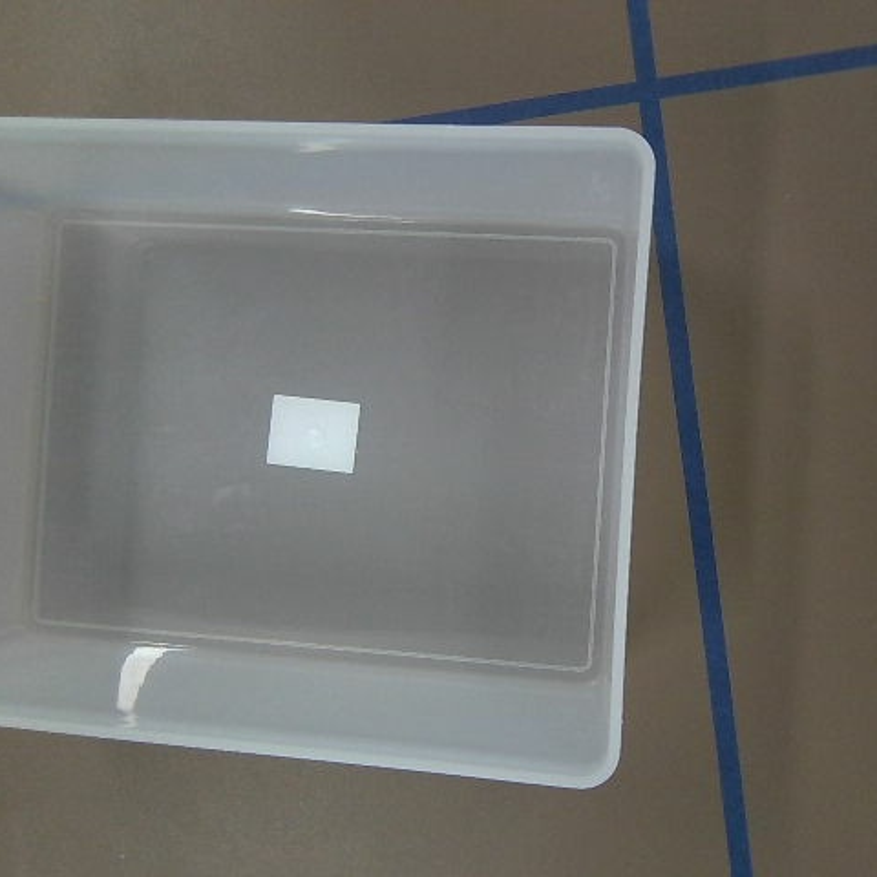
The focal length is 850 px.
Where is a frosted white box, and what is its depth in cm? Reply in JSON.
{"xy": [329, 439], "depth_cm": 42.3}
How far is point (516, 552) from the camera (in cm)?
41.3
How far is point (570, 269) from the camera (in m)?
0.411
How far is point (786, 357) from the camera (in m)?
0.400
